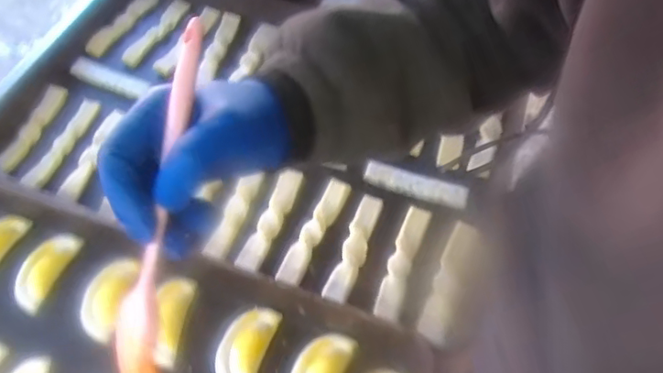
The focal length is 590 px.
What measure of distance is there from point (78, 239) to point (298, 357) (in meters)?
0.261

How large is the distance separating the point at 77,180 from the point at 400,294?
15.20 inches

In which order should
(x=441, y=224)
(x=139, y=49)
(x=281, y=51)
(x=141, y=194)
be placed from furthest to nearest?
1. (x=139, y=49)
2. (x=441, y=224)
3. (x=281, y=51)
4. (x=141, y=194)

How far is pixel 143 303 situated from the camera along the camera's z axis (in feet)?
1.021

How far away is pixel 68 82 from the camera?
2.363 feet

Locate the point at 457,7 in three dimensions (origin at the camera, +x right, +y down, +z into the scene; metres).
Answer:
(0.084, -0.120, 0.398)

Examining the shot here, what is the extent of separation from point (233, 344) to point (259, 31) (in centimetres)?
43.2

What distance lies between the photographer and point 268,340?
1.822 ft

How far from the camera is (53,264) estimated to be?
57.1 centimetres

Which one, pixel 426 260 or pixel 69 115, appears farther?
pixel 69 115

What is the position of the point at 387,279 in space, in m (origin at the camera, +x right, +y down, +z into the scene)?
(0.057, 0.096, 0.613)

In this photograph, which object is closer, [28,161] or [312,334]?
[312,334]

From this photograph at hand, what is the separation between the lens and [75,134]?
2.234ft

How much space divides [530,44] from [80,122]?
52.8cm

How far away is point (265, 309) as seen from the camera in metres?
0.572

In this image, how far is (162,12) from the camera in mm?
799

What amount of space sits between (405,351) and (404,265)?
0.309 feet

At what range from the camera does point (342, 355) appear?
55.4 centimetres

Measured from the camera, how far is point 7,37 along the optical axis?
249.0 cm

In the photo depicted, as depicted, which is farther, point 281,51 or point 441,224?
point 441,224

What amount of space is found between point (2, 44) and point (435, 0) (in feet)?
8.631

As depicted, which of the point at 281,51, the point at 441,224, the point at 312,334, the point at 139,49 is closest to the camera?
the point at 281,51

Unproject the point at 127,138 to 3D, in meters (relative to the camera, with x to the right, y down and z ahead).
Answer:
(-0.113, -0.026, 0.314)
